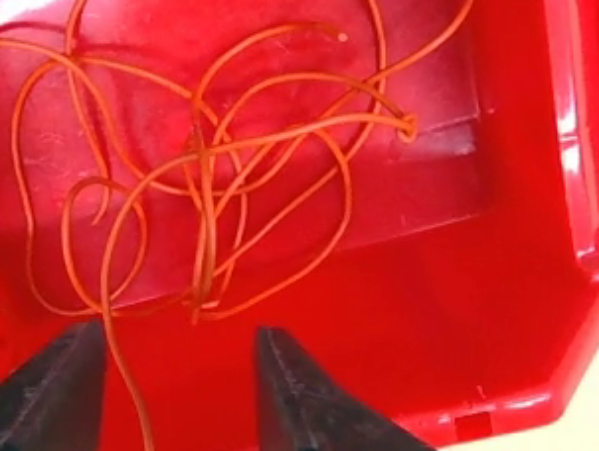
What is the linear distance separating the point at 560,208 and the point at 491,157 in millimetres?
35

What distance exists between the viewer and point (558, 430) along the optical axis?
25.4 cm

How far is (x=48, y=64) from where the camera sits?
19.3 centimetres

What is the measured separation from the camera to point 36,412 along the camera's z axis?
0.107m

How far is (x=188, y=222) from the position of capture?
0.701ft

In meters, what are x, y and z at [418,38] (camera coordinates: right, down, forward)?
(0.029, -0.047, 0.200)

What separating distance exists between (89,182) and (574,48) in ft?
0.399

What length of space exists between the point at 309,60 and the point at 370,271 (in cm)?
5.8

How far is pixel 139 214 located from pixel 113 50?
0.146 feet

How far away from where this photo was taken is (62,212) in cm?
20.8

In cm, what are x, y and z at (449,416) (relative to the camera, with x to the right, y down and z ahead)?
(3.0, 3.8, 15.8)

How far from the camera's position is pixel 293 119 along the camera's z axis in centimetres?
20.6

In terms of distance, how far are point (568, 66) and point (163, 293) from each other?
12.0 centimetres

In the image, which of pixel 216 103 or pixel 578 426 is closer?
pixel 216 103

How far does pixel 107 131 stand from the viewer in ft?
0.664

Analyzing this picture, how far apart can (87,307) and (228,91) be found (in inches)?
2.95

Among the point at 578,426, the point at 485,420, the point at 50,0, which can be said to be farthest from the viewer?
the point at 578,426

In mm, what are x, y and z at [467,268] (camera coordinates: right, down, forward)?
(42, 11, 201)

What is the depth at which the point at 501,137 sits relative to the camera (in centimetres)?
20.0

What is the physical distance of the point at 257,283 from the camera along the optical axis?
215 millimetres

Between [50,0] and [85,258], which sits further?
[85,258]

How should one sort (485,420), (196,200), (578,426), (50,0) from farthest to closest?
(578,426) → (196,200) → (50,0) → (485,420)

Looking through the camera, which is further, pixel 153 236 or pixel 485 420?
pixel 153 236
